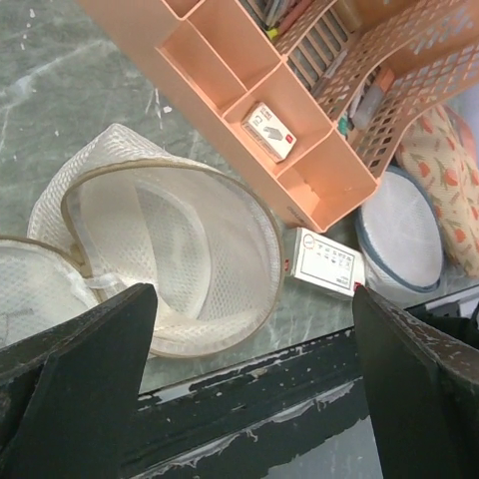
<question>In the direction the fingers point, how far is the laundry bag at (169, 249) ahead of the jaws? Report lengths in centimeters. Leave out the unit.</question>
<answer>13.8</answer>
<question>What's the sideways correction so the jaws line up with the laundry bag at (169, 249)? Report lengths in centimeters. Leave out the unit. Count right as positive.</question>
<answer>-8.0</answer>
